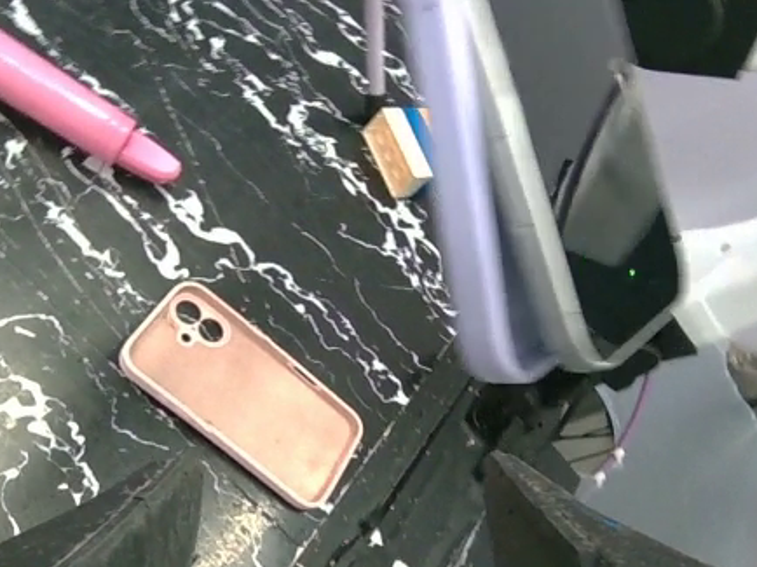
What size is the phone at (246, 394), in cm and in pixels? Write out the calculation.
Physical span ≈ 15.2 cm
Edge pixels: (148, 318), (344, 470)
Apparent span = √((344 - 148)² + (470 - 318)²) = 248 px
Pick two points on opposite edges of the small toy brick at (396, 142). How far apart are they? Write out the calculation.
Physical span ≈ 7.2 cm
Edge pixels: (394, 108), (400, 198)
Apparent span = √((400 - 394)² + (198 - 108)²) = 90 px
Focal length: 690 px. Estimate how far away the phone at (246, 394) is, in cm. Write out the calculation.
Depth = focal length × physical span / apparent span = 690 × 15.2 / 248 = 42.3 cm
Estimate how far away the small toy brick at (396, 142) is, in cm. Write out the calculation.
Depth = focal length × physical span / apparent span = 690 × 7.2 / 90 = 55.2 cm
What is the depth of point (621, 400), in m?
0.63
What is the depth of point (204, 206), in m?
0.46
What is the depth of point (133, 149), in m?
0.41
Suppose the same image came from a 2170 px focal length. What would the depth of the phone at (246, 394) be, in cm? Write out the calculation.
Depth = focal length × physical span / apparent span = 2170 × 15.2 / 248 = 133.0 cm
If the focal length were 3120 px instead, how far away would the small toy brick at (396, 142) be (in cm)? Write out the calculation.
Depth = focal length × physical span / apparent span = 3120 × 7.2 / 90 = 249.6 cm
